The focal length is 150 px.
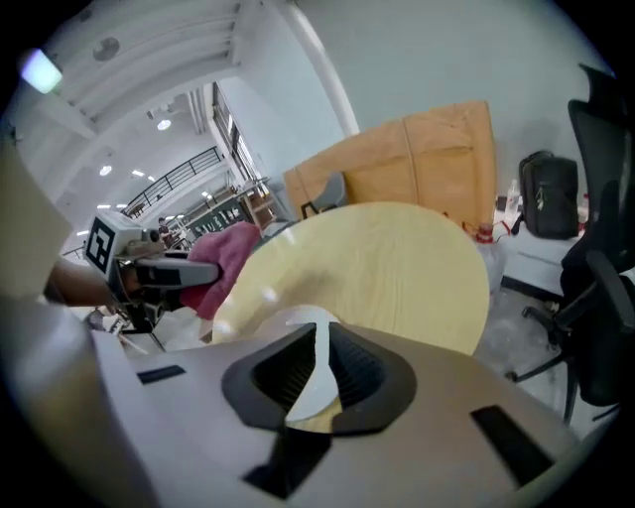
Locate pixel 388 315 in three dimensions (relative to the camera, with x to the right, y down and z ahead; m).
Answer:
(0.090, 0.086, 0.175)

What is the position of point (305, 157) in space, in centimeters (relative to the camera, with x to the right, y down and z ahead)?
(-15.1, -95.0, 140.0)

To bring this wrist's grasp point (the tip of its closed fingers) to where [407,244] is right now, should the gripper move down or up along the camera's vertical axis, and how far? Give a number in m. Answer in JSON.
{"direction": "up", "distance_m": 0.061}

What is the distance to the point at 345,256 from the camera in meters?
0.308

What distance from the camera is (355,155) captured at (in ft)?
2.950

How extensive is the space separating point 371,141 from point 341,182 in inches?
14.55

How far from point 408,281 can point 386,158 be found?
0.837 metres

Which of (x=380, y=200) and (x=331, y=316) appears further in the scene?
(x=380, y=200)

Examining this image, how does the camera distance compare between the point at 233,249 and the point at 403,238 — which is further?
the point at 403,238

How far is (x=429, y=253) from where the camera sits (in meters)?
0.224

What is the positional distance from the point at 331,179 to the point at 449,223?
1072 mm

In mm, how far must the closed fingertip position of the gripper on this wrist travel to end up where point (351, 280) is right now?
157

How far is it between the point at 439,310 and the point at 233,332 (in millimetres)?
337

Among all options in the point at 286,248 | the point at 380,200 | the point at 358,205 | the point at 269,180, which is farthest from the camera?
the point at 269,180

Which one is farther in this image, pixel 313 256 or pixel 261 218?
pixel 261 218

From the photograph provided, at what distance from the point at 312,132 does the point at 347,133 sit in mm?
395

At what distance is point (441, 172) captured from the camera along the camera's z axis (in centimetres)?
55.5

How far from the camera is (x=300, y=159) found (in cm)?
147.8

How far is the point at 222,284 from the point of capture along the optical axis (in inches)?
6.70

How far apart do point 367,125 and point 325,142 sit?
0.363 metres

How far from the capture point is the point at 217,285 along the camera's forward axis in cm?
16.8

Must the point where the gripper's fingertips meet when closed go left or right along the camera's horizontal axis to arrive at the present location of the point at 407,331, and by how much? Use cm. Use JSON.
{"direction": "right", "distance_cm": 11.0}

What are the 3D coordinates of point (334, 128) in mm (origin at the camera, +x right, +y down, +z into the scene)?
(112, -894, 927)

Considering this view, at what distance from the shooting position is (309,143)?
1234 millimetres

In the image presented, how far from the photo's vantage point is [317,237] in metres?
0.422

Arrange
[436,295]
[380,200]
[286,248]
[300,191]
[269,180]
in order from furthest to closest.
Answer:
[269,180], [300,191], [380,200], [286,248], [436,295]

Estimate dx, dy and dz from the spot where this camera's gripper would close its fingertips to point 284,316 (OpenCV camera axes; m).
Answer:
(-0.052, 0.059, 0.126)
